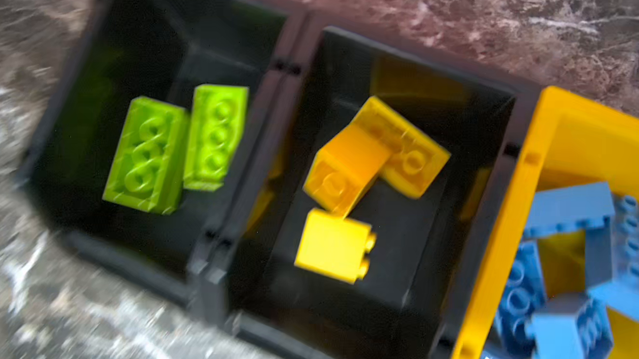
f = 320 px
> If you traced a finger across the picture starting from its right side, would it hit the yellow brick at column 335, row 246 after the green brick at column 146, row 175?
No.
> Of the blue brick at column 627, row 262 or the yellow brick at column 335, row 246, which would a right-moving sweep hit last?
The blue brick.
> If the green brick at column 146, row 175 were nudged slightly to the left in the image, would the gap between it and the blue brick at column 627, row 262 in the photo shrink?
No.
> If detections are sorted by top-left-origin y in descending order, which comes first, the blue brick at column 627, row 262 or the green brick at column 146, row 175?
The blue brick.
